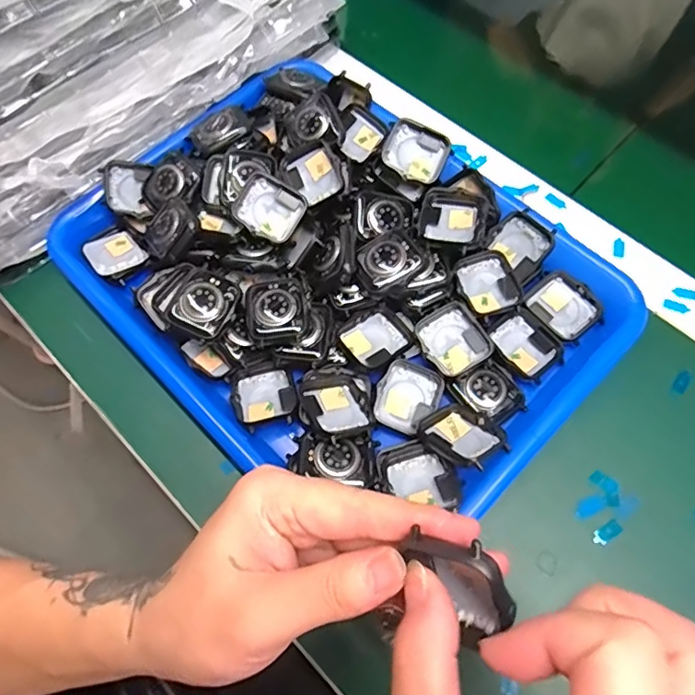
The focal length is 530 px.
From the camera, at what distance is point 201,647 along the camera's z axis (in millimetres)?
191

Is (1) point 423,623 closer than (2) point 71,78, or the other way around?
(1) point 423,623

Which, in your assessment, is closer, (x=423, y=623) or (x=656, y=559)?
(x=423, y=623)

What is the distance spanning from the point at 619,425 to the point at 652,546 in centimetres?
6.9

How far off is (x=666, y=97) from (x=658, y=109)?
0.085 feet

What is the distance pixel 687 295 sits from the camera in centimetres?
35.6

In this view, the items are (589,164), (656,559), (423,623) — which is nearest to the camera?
(423,623)

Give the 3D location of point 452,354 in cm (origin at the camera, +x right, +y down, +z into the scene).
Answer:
(6.6, 0.5, 33.3)

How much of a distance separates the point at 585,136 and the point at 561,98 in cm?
10.2

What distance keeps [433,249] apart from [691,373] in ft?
0.593

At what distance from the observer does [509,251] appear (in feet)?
1.166

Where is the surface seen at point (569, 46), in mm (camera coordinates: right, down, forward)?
(507, -688, 1218)

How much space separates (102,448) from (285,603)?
107.7cm

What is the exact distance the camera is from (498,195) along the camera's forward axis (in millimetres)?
351

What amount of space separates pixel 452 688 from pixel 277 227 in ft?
0.899

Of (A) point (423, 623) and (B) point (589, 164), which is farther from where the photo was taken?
(B) point (589, 164)

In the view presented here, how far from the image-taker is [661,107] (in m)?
1.192

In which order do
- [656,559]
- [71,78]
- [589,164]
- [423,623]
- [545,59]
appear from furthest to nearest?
1. [589,164]
2. [545,59]
3. [71,78]
4. [656,559]
5. [423,623]

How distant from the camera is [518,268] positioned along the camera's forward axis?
0.354 meters

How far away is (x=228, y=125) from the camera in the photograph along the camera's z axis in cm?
37.5

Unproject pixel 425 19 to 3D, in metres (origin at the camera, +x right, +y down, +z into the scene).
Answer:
(0.159, -0.667, 1.084)

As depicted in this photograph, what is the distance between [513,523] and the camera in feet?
0.998

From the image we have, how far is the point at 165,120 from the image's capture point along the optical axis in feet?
1.246
